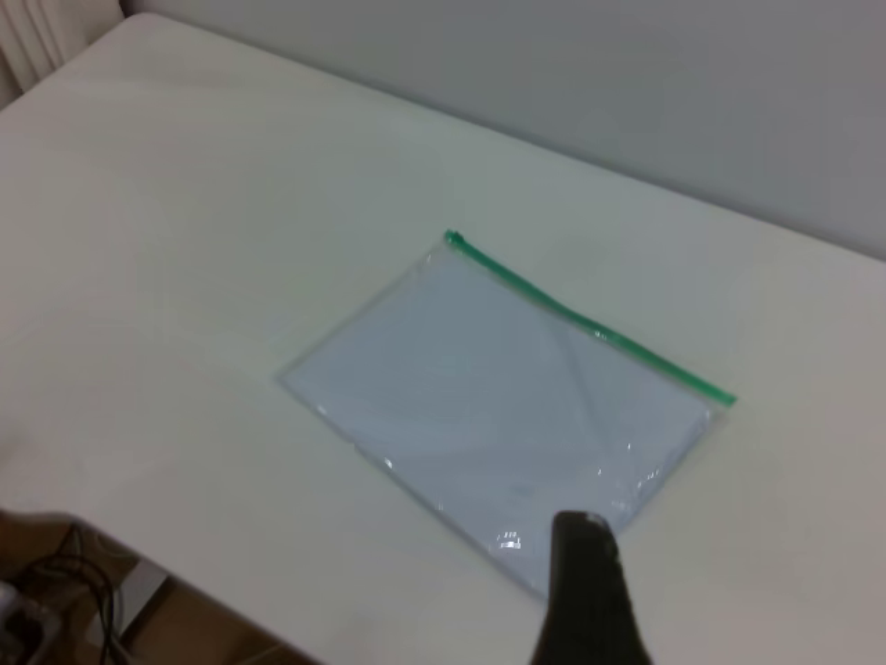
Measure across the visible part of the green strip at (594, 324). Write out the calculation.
Physical size: about 30.9 cm
Edges: (445, 237), (730, 405)
Apparent size = sqrt((730 - 445)^2 + (405 - 237)^2) = 331 px
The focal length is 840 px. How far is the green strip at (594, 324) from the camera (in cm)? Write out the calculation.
Depth = focal length * physical size / apparent size = 840 * 30.9 / 331 = 78.4 cm
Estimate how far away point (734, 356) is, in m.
0.733
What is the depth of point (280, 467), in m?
0.692
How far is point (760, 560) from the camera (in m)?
0.625
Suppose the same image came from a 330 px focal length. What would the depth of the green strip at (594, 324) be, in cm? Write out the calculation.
Depth = focal length * physical size / apparent size = 330 * 30.9 / 331 = 30.8 cm
